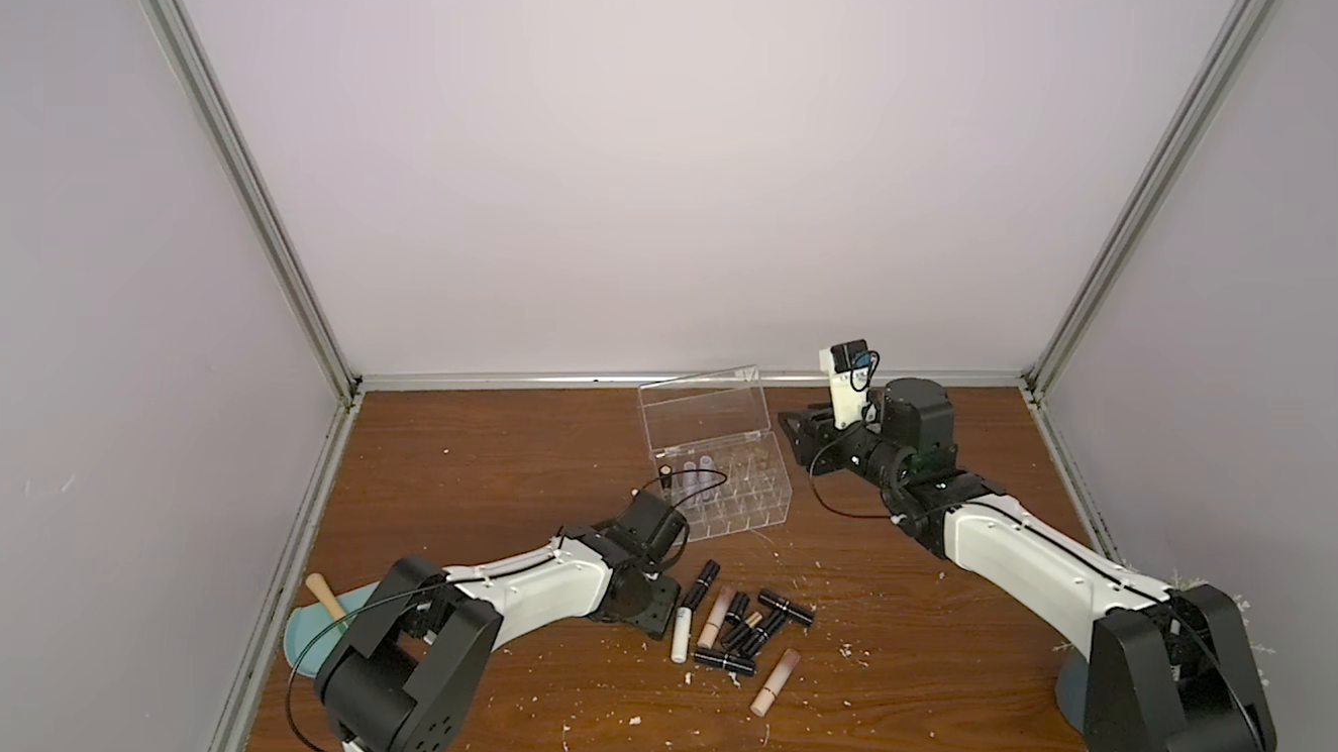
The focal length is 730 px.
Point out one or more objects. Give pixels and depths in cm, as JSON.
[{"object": "black lipstick", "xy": [749, 648], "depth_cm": 91.7}, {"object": "black lipstick", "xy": [710, 571], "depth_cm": 98.7}]
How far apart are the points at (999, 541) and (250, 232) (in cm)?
101.1
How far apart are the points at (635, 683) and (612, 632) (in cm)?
7.4
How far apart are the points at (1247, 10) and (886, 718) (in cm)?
89.1
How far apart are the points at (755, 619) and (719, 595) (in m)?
0.056
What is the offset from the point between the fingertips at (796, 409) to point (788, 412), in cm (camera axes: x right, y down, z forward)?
-1.6, 0.5, -3.2
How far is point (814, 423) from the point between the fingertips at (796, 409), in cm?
10.5
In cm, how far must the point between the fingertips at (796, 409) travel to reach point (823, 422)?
11.1
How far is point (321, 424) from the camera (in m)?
1.239
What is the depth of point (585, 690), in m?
0.903
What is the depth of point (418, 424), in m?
1.194
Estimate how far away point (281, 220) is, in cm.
104.4
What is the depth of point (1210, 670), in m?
0.496
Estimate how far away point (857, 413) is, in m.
0.801
